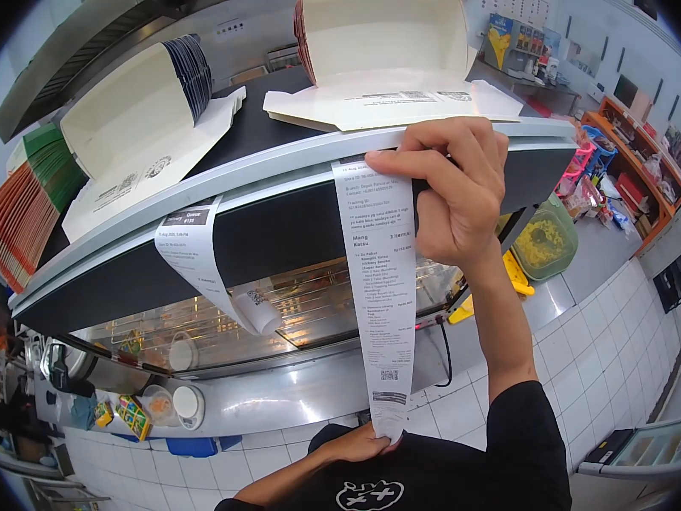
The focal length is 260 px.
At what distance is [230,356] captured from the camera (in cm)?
70.2

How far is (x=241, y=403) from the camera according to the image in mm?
669

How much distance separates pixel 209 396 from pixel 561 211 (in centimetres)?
147.8

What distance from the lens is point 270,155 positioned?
0.170 meters

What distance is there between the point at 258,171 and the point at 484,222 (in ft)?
0.525

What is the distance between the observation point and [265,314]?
0.256 m

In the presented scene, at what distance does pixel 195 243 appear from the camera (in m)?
0.169

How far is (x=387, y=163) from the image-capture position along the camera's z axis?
0.533 ft

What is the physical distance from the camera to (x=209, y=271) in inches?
7.08

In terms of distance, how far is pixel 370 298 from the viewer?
0.733ft

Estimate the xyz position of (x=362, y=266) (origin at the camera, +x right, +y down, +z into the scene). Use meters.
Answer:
(0.017, 0.009, 0.208)

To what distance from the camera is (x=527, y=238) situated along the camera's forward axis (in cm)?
80.4

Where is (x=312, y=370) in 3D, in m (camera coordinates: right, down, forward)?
(-0.079, 0.328, 0.692)

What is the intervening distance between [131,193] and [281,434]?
1.638 meters

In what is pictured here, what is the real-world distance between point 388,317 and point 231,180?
0.579 feet

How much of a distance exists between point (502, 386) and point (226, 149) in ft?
1.509

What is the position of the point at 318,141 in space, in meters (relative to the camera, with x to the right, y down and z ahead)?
(-0.016, -0.080, 0.171)
